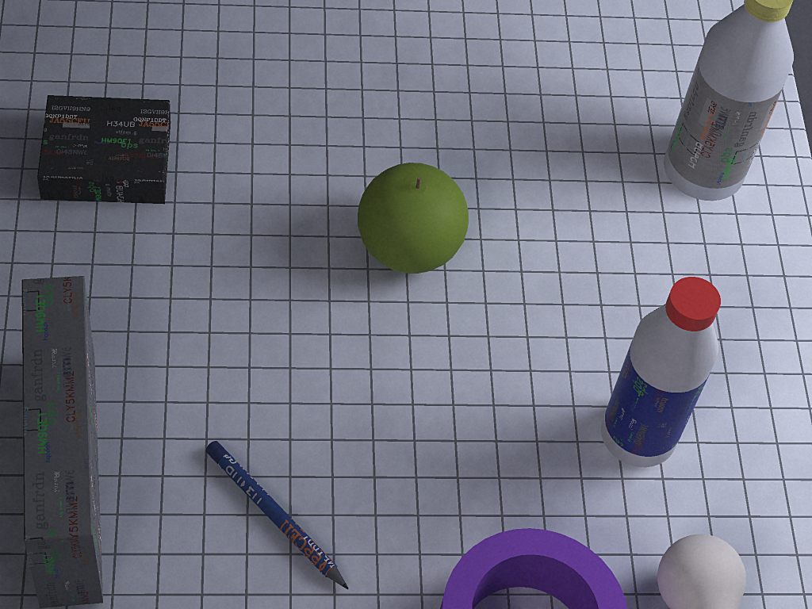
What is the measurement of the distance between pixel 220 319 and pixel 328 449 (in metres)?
0.122

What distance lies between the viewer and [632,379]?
3.427 feet

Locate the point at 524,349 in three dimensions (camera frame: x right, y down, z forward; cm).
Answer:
(8.1, 3.1, 115.4)

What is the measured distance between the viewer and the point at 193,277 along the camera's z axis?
3.813 feet

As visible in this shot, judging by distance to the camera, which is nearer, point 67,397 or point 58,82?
point 67,397

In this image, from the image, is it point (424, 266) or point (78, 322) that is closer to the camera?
point (78, 322)

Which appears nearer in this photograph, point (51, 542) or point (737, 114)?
point (51, 542)

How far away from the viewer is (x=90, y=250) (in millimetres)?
1167

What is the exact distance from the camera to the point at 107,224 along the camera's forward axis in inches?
46.46

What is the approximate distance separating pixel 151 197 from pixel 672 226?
1.223ft

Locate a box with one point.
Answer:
[60,443]

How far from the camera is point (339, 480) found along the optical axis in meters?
1.087

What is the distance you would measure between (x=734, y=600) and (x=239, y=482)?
315 millimetres

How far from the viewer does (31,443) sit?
975 mm

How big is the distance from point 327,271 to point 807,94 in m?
1.117

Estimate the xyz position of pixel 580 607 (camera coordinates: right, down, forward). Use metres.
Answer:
(0.106, 0.185, 1.036)

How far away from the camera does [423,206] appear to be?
112.7 centimetres

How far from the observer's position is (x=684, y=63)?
1310 millimetres
